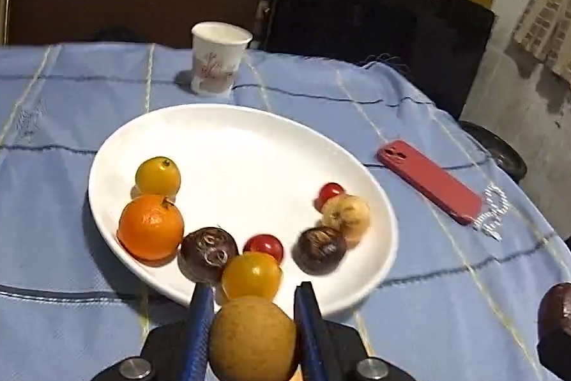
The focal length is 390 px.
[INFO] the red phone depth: 0.463m
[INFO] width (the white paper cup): 0.060m
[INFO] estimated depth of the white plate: 0.384m
